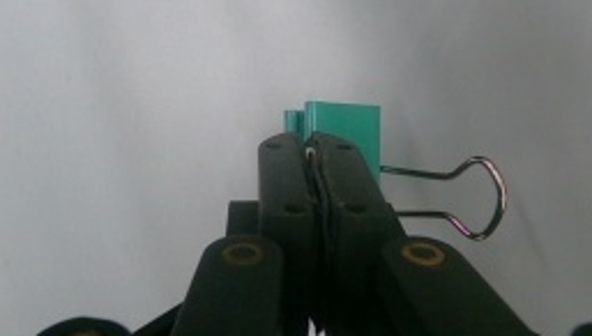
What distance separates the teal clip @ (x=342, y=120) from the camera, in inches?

5.0 inches

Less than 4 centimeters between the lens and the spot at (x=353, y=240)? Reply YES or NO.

NO

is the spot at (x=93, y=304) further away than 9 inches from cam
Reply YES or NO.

NO

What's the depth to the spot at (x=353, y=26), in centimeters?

16.1 centimeters

